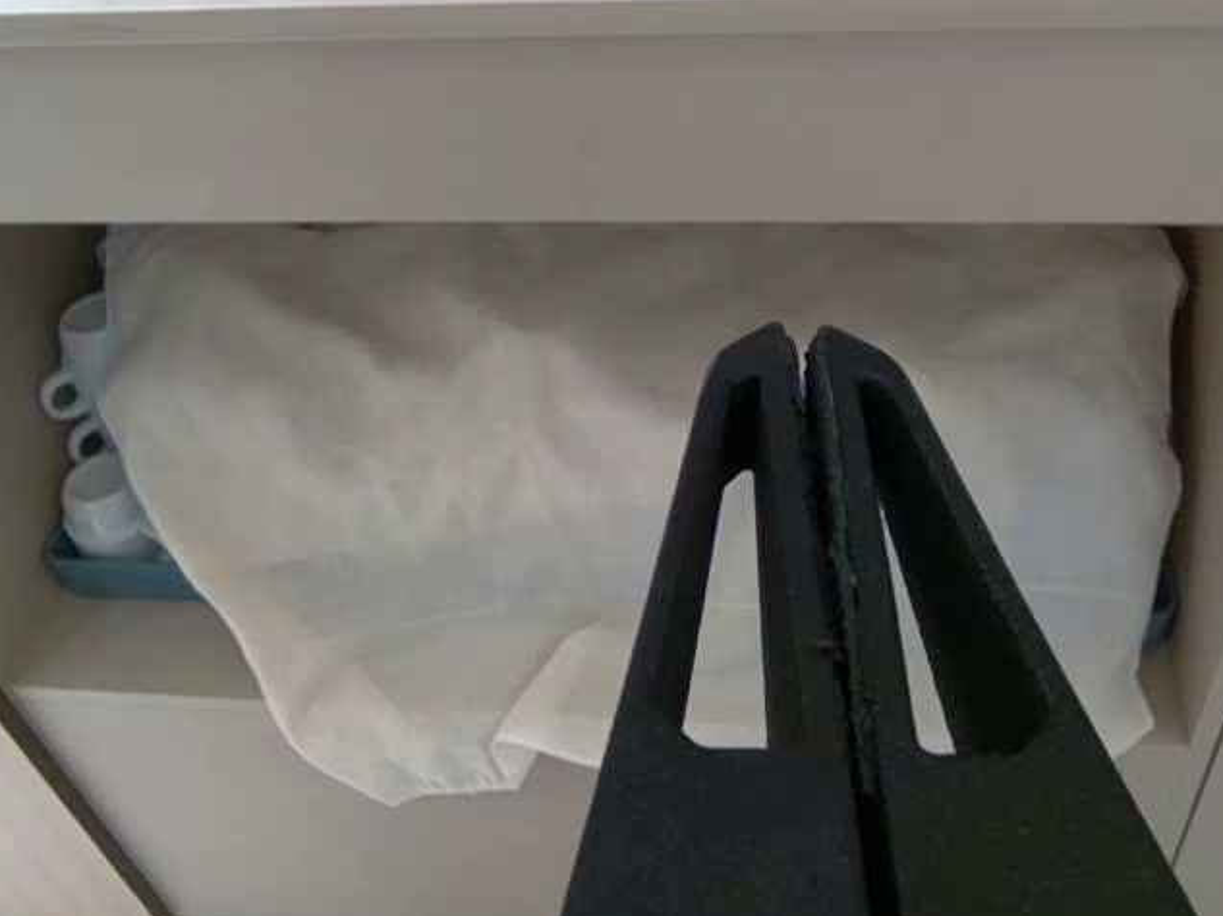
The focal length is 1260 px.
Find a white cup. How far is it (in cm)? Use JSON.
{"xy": [105, 516], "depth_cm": 89.8}
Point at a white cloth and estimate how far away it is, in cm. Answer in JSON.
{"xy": [397, 406], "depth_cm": 81.5}
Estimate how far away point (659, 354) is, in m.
0.777
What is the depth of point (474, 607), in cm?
85.3
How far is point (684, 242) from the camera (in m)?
0.838
